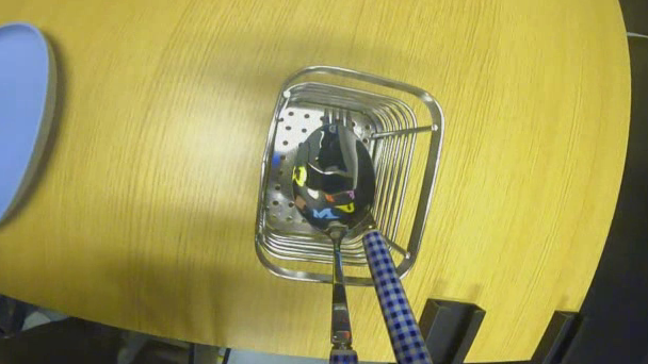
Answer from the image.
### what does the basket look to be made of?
It looks like shiny metal, probably steel.

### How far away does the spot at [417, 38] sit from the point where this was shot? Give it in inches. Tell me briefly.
It's about 10.0 inches away.

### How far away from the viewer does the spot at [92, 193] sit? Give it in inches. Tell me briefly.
It's roughly 8.8 inches from the lens.

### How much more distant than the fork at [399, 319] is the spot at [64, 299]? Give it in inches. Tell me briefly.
The spot at [64, 299] is 3.6 inches farther back.

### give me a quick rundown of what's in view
A wire basket holding a spoon and a fork sits on a table with a light wood-grain top. Part of a blue plate-like item shows at the left edge. Two dark gripper fingers poke in at the lower right.

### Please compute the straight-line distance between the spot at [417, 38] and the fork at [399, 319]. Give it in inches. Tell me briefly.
My estimate is 9.4 inches.

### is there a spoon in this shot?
Yes, there is.

